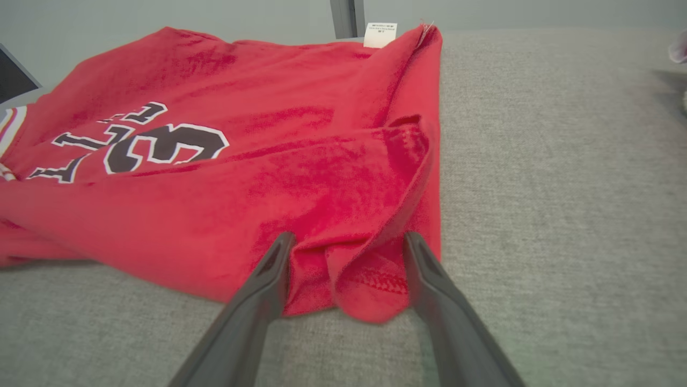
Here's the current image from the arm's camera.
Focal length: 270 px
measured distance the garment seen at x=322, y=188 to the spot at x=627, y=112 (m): 0.18
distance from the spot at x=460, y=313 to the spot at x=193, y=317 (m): 0.10
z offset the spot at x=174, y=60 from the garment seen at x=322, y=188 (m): 0.11
